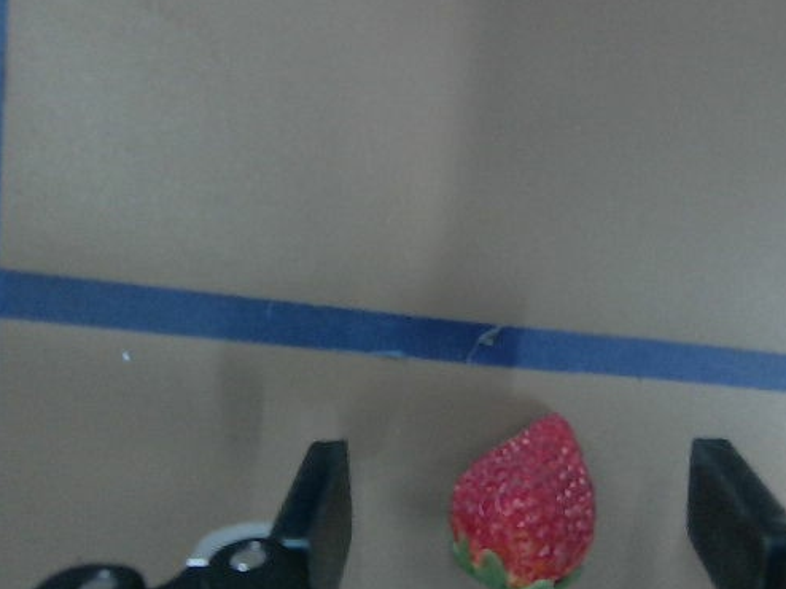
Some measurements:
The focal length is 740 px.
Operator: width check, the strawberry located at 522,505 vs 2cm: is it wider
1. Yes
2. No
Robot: 1.
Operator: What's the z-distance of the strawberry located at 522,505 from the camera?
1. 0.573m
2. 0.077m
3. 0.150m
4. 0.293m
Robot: 3.
